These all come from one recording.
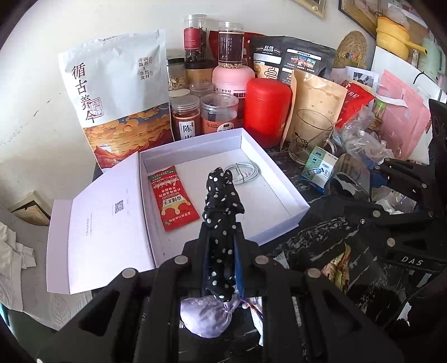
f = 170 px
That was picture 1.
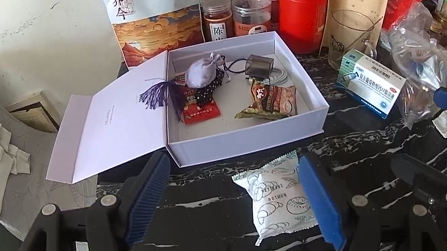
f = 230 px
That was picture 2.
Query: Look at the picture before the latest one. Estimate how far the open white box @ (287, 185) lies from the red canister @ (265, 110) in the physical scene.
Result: Approximately 168 millimeters.
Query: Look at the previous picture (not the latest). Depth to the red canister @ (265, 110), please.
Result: Approximately 329 millimeters.
